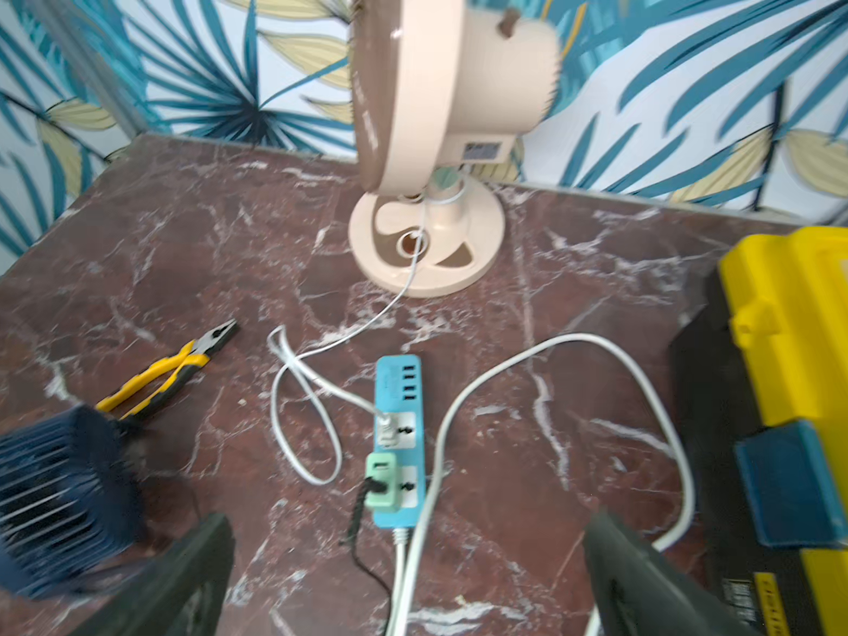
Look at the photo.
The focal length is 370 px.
Distance from the jaw tips to the light-blue power strip at 406,442 along the approach axis?
=> 0.212 m
fingertips to the pale-green adapter at 383,474 under 0.6 m? Return a boolean.
=> true
Where does the light-blue power strip at 406,442 sit laterally compared with the fingertips?
=> 0.003 m left
